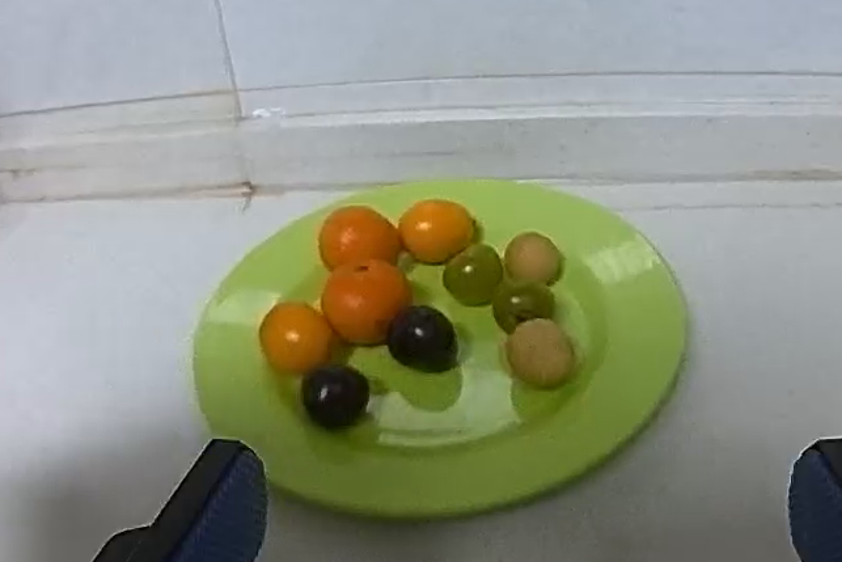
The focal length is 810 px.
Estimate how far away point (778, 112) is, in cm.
45.3
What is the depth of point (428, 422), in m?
0.322
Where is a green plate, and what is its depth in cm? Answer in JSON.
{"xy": [453, 443], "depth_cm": 31.0}
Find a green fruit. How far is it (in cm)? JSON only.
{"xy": [475, 271], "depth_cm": 37.6}
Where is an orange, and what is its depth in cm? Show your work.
Pixel: (352, 236)
Edges: (319, 240), (398, 231)
Size in pixels = sqrt((398 - 319)^2 + (240 - 231)^2) = 80 px
Physical size ≈ 3.9 cm
Depth = focal length * physical size / size in pixels = 810 * 3.9 / 80 = 39.5 cm
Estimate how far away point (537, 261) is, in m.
0.381
